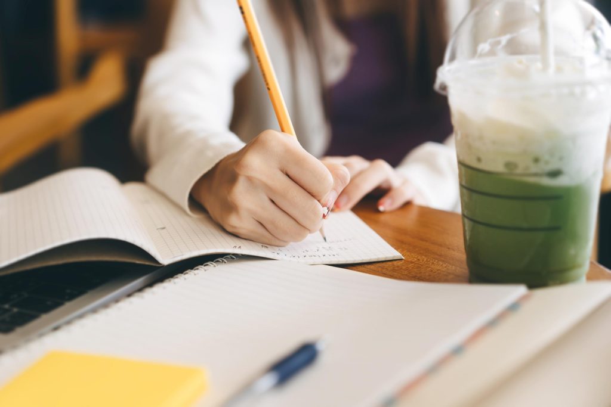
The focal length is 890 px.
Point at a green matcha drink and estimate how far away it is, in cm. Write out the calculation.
Location: (527, 228)
Endpoints: (462, 217), (592, 239)
Size in pixels = sqrt((592 - 462)^2 + (239 - 217)^2) = 132 px
Real size: about 7.8 cm
Depth = focal length * real size / size in pixels = 890 * 7.8 / 132 = 52.6 cm
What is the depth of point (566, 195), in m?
0.52
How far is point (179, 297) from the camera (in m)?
0.54
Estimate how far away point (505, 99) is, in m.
0.51
